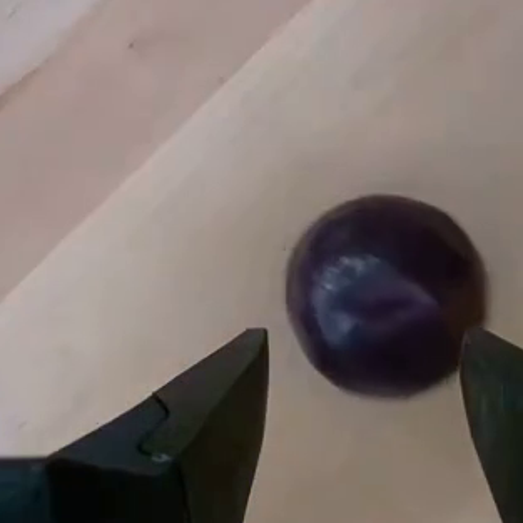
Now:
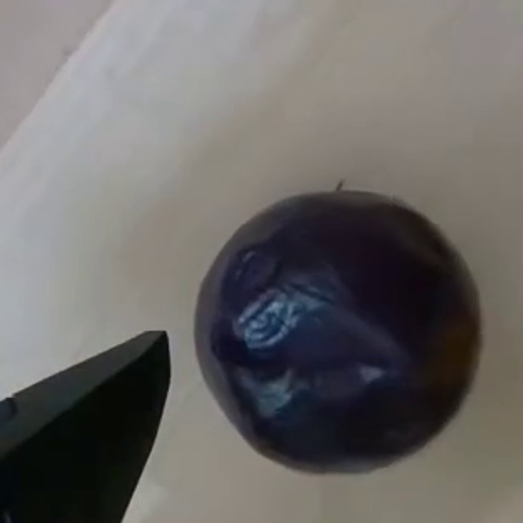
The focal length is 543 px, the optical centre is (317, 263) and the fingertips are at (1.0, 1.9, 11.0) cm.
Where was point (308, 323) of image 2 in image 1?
[368, 278]
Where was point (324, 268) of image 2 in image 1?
[384, 243]
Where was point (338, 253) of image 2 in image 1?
[395, 233]
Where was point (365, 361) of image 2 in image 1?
[404, 307]
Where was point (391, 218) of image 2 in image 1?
[434, 216]
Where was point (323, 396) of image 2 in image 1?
[372, 329]
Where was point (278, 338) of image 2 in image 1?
[345, 286]
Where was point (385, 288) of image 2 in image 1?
[424, 260]
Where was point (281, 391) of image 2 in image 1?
[343, 323]
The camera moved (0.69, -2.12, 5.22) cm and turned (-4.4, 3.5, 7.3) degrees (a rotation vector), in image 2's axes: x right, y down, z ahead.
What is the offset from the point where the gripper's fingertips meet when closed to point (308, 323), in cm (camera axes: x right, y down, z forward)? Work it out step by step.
Same point in image 1: (368, 278)
Lens distortion: small
Without the rotation = (368, 278) rotated by (4.4, -3.5, -7.3) degrees = (334, 232)
Shift in y = 232 - 323 = -91 px
Pixels from centre = 232 - 263 = -31 px
Depth = (focal length × move down - pixels from centre × move ahead) / shift = (543 × (-2.12) - (-31) × 5.22) / (-91) = (-1151.16 - (-161.82)) / (-91) = -989.34 / (-91) = 10.9 cm
Right of the camera = (x - centre x) × depth / focal length = (308 - 317) × 10.9 / 543 = -0.2 cm
Down from the camera = (y - centre y) × depth / focal length = (323 - 263) × 10.9 / 543 = 1.2 cm
Offset = (right, down, depth) - fingertips = (-0.2, 1.2, 10.9) - (1.0, 1.9, 11.0) = (-1.2, -0.7, -0.1) cm
Is that point where the fingertips would close? yes
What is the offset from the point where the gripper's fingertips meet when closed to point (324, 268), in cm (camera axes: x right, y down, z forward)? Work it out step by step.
Same point in image 1: (384, 243)
Lens distortion: small
Without the rotation = (384, 243) rotated by (4.4, -3.5, -7.3) degrees = (345, 195)
Shift in y = 195 - 268 = -73 px
Pixels from centre = 195 - 263 = -68 px
Depth = (focal length × move down - pixels from centre × move ahead) / shift = (543 × (-2.12) - (-68) × 5.22) / (-73) = (-1151.16 - (-354.96)) / (-73) = -796.2 / (-73) = 10.9 cm
Right of the camera = (x - centre x) × depth / focal length = (324 - 317) × 10.9 / 543 = 0.1 cm
Down from the camera = (y - centre y) × depth / focal length = (268 - 263) × 10.9 / 543 = 0.1 cm
Offset = (right, down, depth) - fingertips = (0.1, 0.1, 10.9) - (1.0, 1.9, 11.0) = (-0.9, -1.8, -0.1) cm
Is that point where the fingertips would close? maybe
